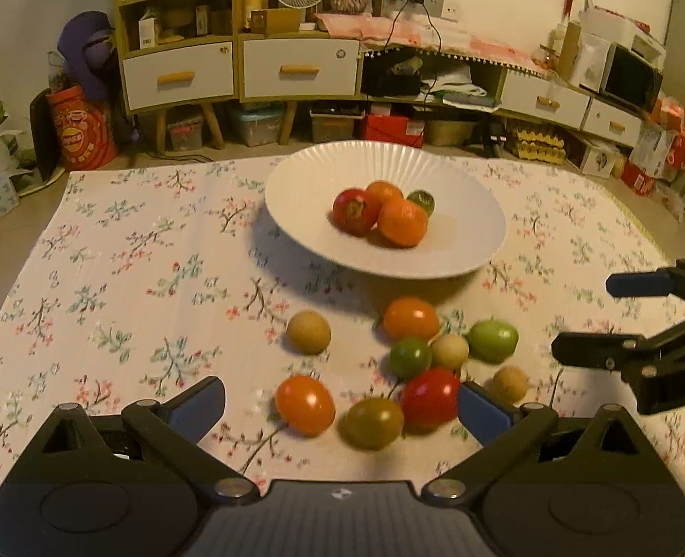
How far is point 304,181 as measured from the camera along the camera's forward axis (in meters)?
0.328

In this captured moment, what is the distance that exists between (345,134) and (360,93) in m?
0.172

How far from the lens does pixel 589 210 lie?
41.4 centimetres

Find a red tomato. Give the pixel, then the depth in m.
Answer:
(353, 212), 0.290 m

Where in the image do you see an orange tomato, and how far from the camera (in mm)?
[303, 403], 183 mm

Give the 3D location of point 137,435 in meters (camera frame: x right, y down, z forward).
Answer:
(-0.051, 0.038, 0.073)

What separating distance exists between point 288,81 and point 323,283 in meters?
0.995

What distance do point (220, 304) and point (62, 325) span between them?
5.42 inches

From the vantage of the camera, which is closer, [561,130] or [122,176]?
[122,176]

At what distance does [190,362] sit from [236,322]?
45mm

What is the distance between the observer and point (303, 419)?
182mm

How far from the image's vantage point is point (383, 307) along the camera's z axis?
266 mm

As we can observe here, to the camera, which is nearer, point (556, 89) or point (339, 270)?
point (339, 270)

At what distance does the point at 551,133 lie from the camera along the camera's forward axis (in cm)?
132.0

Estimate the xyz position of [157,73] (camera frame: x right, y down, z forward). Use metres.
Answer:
(-0.579, -0.657, 0.899)

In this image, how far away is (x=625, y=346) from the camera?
0.124m

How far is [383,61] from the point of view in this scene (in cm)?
101.8

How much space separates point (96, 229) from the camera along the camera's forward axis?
1.014ft

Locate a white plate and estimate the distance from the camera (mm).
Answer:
(303,219), 290 mm

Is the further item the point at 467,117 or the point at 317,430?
the point at 467,117
